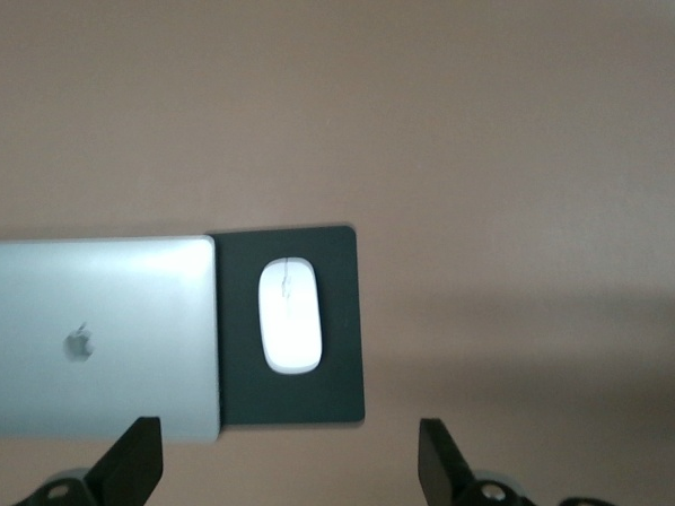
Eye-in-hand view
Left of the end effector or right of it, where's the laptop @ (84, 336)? Should be left.
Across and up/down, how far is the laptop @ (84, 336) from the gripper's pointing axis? You'd move 24.0 cm to the left and 2.8 cm down.
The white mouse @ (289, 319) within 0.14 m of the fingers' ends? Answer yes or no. No
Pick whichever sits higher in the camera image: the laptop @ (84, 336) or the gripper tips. In the camera image, the laptop @ (84, 336) appears higher than the gripper tips.
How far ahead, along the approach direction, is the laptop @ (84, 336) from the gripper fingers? Approx. 29.9 cm.
